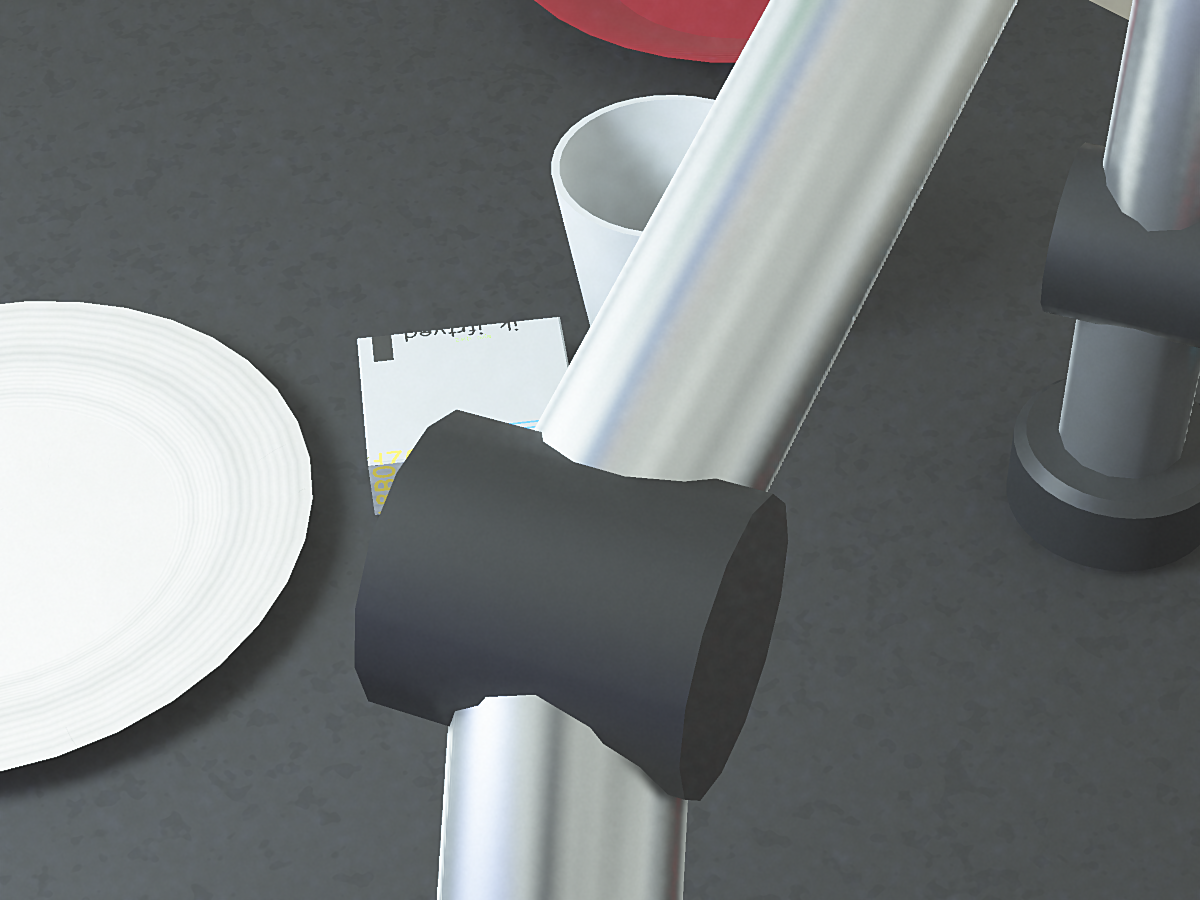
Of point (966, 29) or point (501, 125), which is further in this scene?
point (501, 125)

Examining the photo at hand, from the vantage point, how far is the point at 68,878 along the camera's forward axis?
0.728 metres

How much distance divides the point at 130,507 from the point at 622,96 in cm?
32.0

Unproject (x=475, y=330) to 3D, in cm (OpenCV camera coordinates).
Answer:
(-4.8, -4.6, 87.4)

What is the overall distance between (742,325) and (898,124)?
0.176 feet

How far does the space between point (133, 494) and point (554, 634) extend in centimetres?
48.7

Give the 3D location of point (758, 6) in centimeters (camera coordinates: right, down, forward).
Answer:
(7.5, -21.1, 107.1)

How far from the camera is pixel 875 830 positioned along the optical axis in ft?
2.405

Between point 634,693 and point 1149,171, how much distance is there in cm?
39.1

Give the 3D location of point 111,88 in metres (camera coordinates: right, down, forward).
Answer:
(-0.226, -0.167, 1.044)

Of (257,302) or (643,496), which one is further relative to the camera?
(257,302)

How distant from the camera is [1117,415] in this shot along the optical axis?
2.549 feet

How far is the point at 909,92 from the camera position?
0.434 meters

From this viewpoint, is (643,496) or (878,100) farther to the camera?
(878,100)

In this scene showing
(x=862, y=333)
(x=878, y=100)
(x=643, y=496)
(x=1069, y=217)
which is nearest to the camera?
(x=643, y=496)

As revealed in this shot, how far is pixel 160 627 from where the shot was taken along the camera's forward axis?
2.594 feet

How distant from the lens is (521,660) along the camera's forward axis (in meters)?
0.392

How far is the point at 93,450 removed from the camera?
86.5 centimetres

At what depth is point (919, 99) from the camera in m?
0.435

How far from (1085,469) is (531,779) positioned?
45.0 cm

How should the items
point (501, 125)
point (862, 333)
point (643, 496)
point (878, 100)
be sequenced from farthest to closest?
point (501, 125), point (862, 333), point (878, 100), point (643, 496)

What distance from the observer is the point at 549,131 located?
101.1 centimetres

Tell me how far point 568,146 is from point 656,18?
0.222 meters
